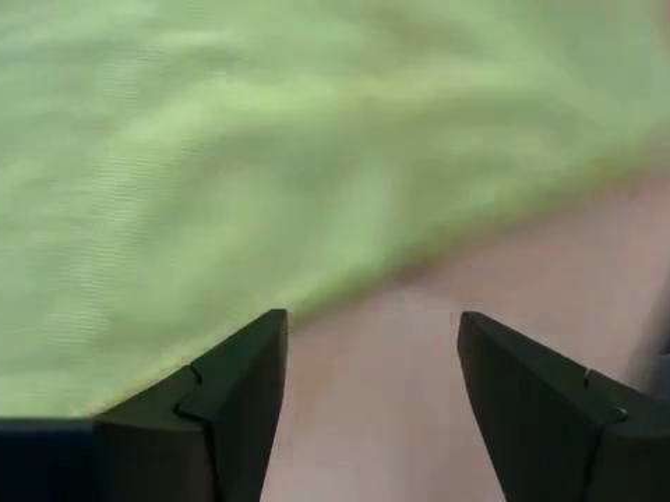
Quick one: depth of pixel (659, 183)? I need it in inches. 6.1 in
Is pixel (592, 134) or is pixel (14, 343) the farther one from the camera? pixel (592, 134)
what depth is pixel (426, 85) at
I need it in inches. 6.0 in
